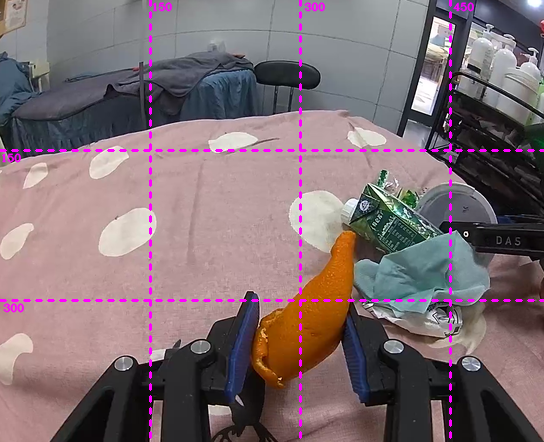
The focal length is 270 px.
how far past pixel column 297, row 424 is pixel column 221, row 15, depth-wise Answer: 97.7 cm
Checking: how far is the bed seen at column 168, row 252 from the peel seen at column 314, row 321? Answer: 16.4 cm
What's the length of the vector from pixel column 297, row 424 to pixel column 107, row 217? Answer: 27.5 cm
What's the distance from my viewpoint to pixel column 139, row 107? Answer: 73.8 cm
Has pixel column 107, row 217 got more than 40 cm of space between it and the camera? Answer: nope
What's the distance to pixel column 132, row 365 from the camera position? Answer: 6.5 cm
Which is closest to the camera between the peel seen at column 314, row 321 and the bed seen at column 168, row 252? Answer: the peel
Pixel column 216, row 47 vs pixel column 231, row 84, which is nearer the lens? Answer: pixel column 231, row 84
